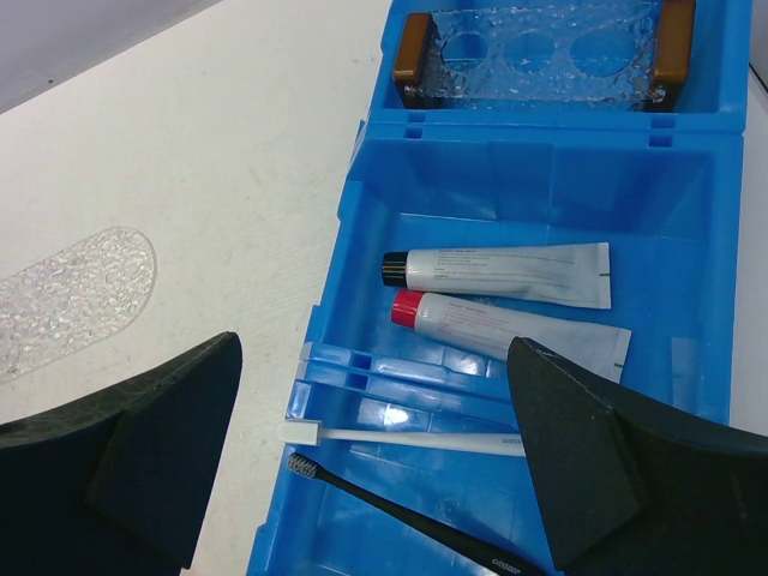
[INFO] lateral correction for the blue bin at pixel x=540, y=168: right
[INFO] depth reading for the blue bin at pixel x=540, y=168 (cm): 28.7
